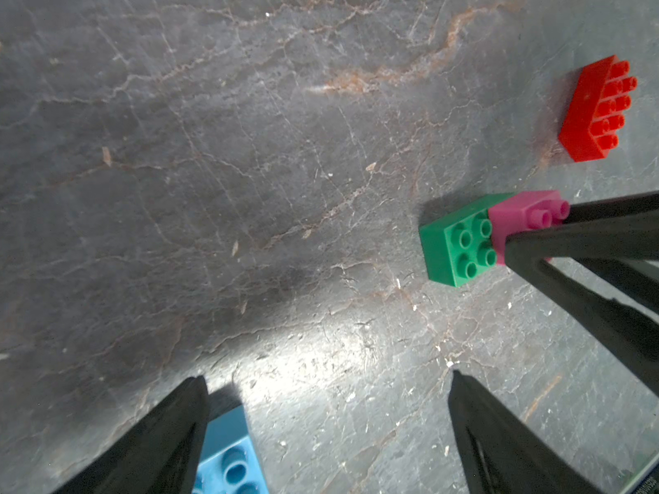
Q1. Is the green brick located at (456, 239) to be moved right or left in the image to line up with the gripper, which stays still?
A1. Left.

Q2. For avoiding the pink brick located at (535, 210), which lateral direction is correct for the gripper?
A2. Left.

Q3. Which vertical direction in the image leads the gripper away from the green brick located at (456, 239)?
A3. Down.

